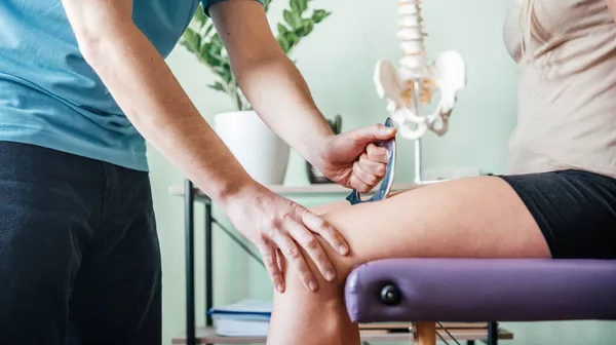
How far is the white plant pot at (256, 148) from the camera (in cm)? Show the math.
Edge pixels: (215, 114), (283, 182)
Real span ≈ 24.5 cm
Span in the image = √((283 - 215)² + (182 - 114)²) = 96 px
Focal length ≈ 700 px
Depth = focal length × real span / span in the image = 700 × 24.5 / 96 = 178.6 cm
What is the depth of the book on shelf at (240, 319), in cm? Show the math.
Edge pixels: (208, 311), (271, 311)
Real span ≈ 15.5 cm
Span in the image = 271 - 208 = 63 px
Depth = focal length × real span / span in the image = 700 × 15.5 / 63 = 172.2 cm
